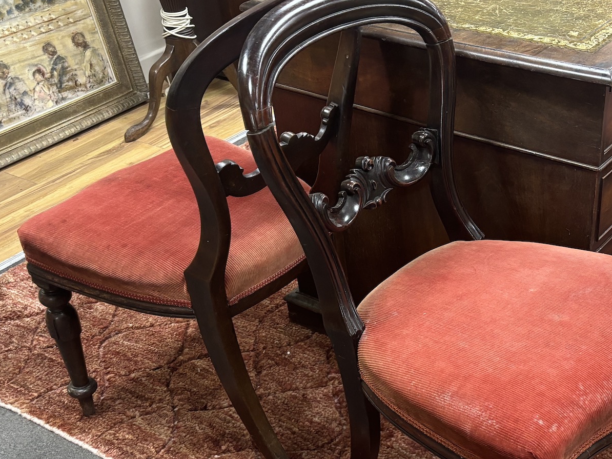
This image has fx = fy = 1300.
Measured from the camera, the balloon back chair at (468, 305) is 7 ft away.
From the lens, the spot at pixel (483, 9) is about 8 ft away.
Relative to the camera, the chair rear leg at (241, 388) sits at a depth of 8 ft.
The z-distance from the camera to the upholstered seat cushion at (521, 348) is 6 ft.
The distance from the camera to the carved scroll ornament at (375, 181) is 7 ft.
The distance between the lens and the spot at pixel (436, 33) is 7 ft.
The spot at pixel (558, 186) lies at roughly 7 ft from the camera.
